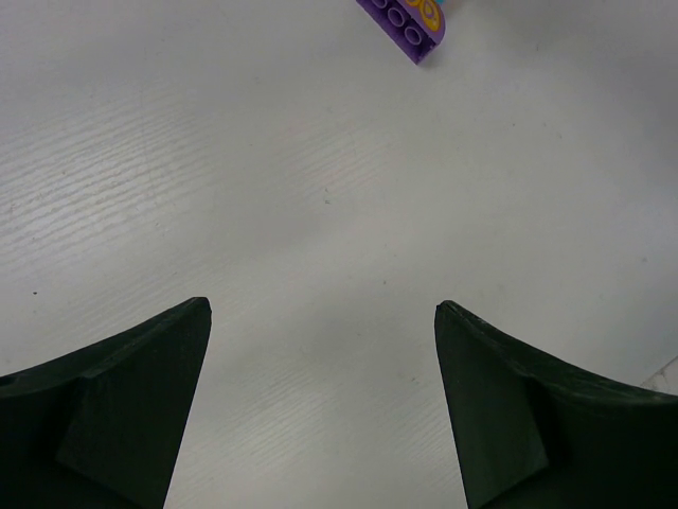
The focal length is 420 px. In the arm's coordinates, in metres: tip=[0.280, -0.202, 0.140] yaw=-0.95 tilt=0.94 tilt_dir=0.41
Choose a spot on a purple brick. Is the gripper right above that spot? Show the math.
Purple brick: at (413, 21)
Going straight down, the gripper lands at: (275, 291)
Error right in the image ≈ 0.081 m
Error up in the image ≈ 0.170 m
Image right, in the arm's axes = (cos(yaw), sin(yaw)) = (cos(-0.95), sin(-0.95)) = (0.582, -0.813)
Image up, in the arm's axes = (-sin(yaw), cos(yaw)) = (0.813, 0.582)
Move = error right × image right + error up × image up = 0.081 × (0.582, -0.813) + 0.170 × (0.813, 0.582) = (0.185, 0.033) m
New position = tip + move = (0.280, -0.202) + (0.185, 0.033) = (0.465, -0.169) m
Distance to move = √(0.185² + 0.033²) = 0.188 m
Lined up (within 0.02 m)? 0.188 ≥ 0.02, so no
